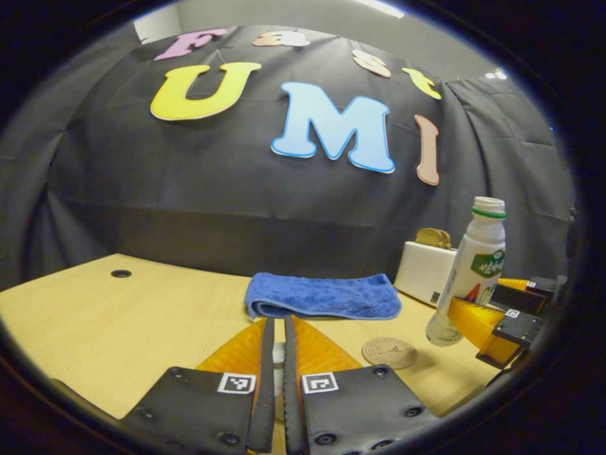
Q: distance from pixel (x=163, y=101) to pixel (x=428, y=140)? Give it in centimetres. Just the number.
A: 109.9
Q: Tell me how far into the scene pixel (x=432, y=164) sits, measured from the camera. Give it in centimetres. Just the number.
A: 70.0
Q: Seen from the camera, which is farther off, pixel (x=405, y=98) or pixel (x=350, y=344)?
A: pixel (x=405, y=98)
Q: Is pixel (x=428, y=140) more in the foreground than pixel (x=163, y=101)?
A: No.
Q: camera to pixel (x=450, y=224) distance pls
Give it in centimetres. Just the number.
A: 76.2
